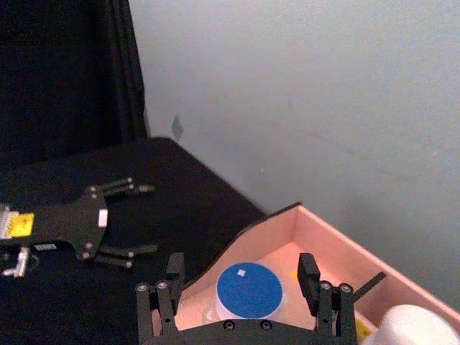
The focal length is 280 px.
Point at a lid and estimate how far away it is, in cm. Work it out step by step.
Pixel: (249, 292)
Endpoints: (217, 290), (282, 290)
Size in the image = 282 - 217 = 65 px
Physical size: about 5.1 cm
Depth = focal length * physical size / size in the image = 280 * 5.1 / 65 = 22.0 cm
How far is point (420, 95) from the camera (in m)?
0.267
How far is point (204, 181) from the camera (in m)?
0.616
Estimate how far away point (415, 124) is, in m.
0.279
